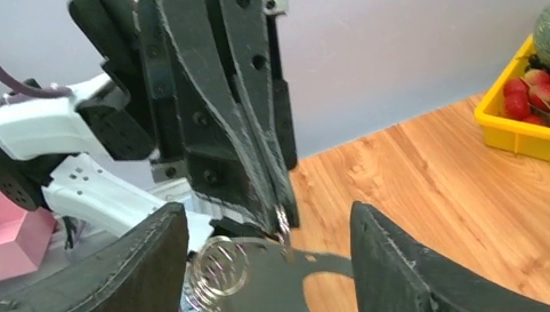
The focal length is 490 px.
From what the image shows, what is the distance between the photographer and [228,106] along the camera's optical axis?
8.28 inches

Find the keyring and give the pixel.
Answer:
(281, 302)

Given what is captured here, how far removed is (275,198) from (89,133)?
274mm

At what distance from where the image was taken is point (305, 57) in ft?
2.484

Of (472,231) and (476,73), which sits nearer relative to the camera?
(472,231)

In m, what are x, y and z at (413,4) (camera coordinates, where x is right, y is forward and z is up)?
(0.213, 0.752, 0.233)

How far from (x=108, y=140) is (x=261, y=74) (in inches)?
7.82

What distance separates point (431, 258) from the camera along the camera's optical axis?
0.096m

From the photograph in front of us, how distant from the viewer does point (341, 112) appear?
32.76 inches

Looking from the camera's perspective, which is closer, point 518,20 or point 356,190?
point 356,190

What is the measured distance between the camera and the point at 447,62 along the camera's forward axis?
0.828 m

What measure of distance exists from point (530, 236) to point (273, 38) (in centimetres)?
48.2

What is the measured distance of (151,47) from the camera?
0.234m

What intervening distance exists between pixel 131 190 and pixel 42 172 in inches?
3.82

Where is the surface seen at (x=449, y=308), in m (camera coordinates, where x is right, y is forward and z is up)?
(0.024, 0.069, -0.021)

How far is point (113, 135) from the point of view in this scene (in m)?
0.371

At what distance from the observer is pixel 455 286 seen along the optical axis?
0.082 meters

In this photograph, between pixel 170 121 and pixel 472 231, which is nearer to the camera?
pixel 170 121
